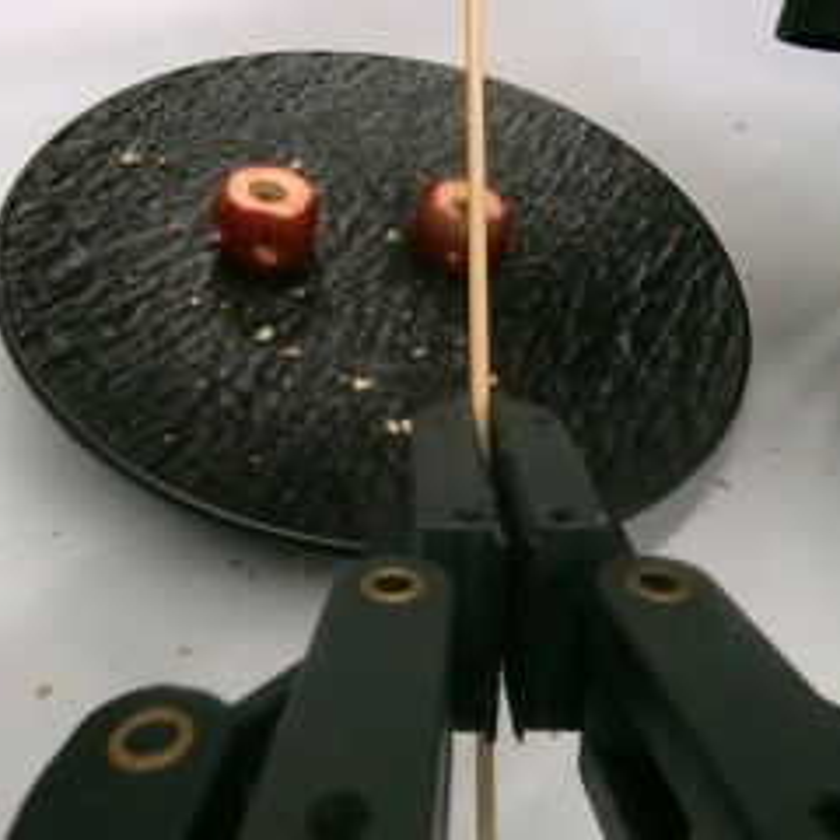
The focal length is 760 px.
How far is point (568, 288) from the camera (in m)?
0.231
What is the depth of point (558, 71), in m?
0.345
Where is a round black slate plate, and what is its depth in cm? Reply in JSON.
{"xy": [236, 421], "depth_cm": 17.7}
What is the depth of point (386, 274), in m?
0.226
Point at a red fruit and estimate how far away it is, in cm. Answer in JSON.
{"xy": [264, 201], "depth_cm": 21.6}
